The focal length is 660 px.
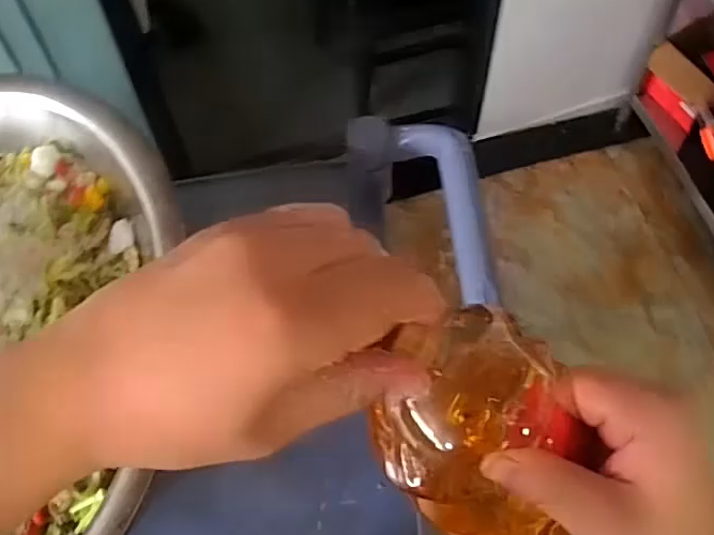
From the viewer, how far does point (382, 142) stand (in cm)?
70.1

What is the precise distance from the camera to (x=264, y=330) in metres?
0.191

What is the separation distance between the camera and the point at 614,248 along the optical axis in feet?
6.225

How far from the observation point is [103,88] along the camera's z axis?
1301 mm

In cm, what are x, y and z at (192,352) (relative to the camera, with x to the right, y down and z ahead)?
(-5.0, 2.5, 19.3)

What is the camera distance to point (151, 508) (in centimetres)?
58.4

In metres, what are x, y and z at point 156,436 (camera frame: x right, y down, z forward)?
(-0.064, 0.053, 0.199)

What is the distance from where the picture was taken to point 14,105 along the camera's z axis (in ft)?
2.195

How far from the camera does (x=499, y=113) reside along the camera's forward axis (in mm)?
1903

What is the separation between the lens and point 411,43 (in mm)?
1886

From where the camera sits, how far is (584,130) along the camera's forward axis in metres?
2.109
